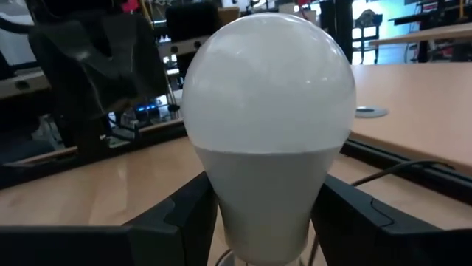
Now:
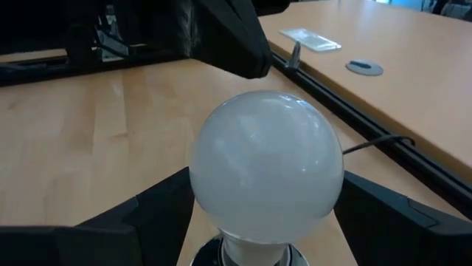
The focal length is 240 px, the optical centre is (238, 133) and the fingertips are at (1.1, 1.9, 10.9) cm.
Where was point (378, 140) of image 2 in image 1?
[396, 167]
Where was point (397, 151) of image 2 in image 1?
[427, 175]
